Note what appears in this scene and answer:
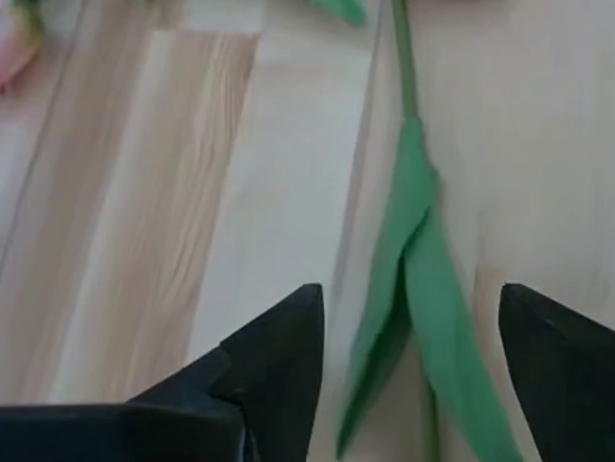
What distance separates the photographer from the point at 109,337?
0.559 ft

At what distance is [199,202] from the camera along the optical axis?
6.83 inches

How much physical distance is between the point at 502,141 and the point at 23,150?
177 mm

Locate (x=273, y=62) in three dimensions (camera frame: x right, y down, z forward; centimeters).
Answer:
(-1.2, -6.2, 17.9)

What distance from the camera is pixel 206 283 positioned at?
166 millimetres

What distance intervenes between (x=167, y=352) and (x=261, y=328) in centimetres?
9.1

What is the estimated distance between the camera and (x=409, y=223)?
0.488 feet

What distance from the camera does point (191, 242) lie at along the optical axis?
0.17 metres

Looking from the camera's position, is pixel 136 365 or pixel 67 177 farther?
pixel 67 177

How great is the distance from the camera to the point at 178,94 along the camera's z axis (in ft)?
0.61

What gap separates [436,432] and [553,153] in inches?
3.69

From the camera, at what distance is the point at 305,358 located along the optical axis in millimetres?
86

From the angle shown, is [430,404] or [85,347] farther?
[85,347]

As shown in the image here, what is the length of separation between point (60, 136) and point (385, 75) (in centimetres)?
12.5

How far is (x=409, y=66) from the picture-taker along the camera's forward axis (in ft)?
0.54

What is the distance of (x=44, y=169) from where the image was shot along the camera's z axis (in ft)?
0.63

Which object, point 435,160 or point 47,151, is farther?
point 47,151

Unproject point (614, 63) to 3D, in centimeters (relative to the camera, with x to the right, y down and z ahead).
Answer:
(10.2, -5.6, 14.7)

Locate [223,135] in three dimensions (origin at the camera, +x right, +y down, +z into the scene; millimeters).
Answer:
(-29, -34, 177)

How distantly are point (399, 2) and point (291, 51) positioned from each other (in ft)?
0.14

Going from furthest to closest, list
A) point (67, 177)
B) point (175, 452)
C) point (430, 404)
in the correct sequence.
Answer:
point (67, 177)
point (430, 404)
point (175, 452)

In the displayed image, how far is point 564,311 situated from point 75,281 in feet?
0.52

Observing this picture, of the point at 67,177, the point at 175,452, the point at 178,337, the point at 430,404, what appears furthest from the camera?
the point at 67,177
